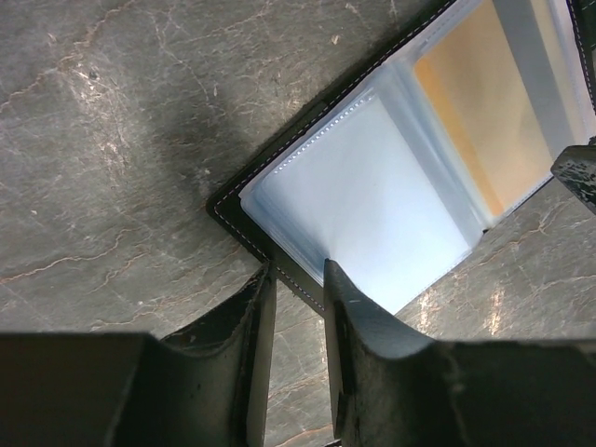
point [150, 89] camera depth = 4.5 inches
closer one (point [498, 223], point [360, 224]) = point [360, 224]
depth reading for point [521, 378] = 1.2 inches
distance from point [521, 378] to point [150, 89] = 4.8 inches
